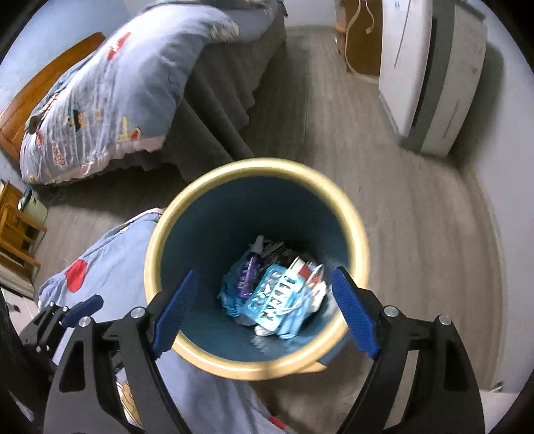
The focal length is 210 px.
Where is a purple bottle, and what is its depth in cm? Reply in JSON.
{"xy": [249, 276], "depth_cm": 35.6}
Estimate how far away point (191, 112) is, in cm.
32.9
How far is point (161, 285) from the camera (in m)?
0.220
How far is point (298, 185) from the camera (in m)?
0.255
